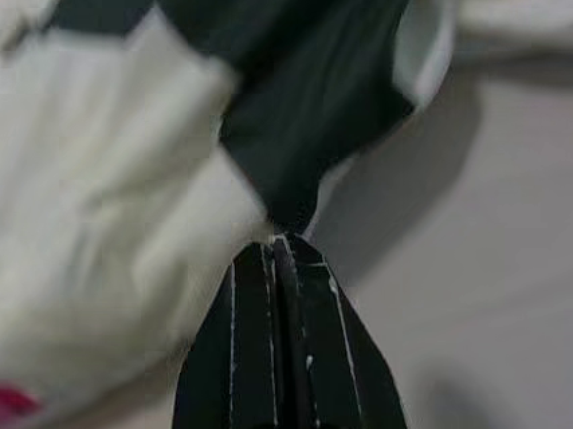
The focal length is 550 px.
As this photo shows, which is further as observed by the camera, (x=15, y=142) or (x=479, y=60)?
(x=479, y=60)

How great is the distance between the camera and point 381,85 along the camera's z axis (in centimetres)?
18.3

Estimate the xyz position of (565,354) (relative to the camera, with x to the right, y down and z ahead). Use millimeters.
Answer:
(107, 54, 224)

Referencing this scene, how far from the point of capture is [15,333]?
17.5 centimetres

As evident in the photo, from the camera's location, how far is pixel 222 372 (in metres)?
0.073

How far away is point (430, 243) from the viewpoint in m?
0.238

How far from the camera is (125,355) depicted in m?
0.192

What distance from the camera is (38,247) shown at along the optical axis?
0.172 m

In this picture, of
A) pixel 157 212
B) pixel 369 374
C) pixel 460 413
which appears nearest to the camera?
pixel 369 374

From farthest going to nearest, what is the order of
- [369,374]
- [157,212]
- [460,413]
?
[460,413]
[157,212]
[369,374]

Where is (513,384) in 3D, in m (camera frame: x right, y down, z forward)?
(0.087, 0.066, 0.224)

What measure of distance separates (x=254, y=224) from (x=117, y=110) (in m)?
0.058

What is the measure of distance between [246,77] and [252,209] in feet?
0.138

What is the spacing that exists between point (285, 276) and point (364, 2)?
0.127 m

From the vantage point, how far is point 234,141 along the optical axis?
17.5cm

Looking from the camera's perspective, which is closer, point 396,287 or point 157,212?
point 157,212

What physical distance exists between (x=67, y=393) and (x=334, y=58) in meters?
0.151

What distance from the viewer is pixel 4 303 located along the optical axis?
0.174 meters

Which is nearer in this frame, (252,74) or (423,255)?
(252,74)

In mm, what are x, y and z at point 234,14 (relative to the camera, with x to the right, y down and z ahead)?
(-17, -64, 173)

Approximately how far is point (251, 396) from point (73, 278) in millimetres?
118

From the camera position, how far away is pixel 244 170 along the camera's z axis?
174mm

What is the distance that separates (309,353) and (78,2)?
0.529 ft
